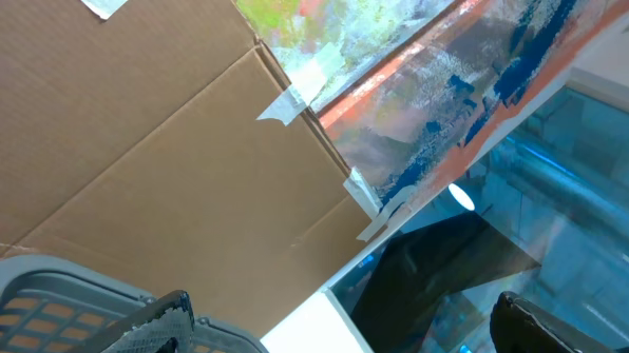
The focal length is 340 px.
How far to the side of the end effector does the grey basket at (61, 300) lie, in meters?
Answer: left 0.295 m
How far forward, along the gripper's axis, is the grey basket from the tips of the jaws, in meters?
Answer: roughly 0.200 m
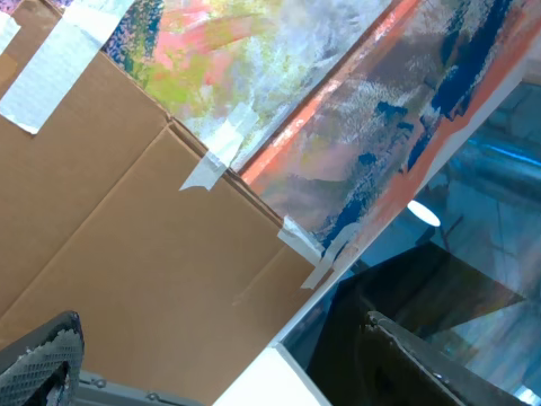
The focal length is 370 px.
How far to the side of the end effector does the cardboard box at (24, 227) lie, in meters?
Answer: left 0.246 m
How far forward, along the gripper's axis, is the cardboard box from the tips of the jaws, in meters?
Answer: roughly 0.330 m
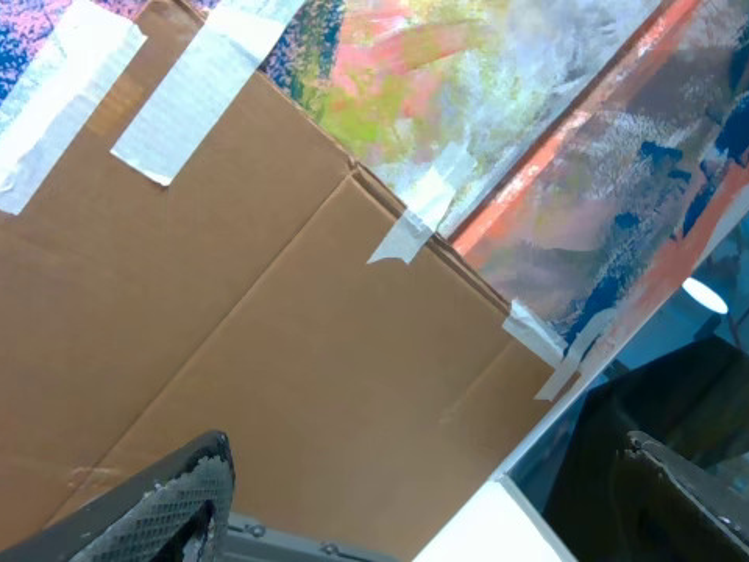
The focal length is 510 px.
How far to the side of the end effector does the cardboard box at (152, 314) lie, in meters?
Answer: left 0.246 m
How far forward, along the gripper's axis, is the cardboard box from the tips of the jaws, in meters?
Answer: roughly 0.330 m
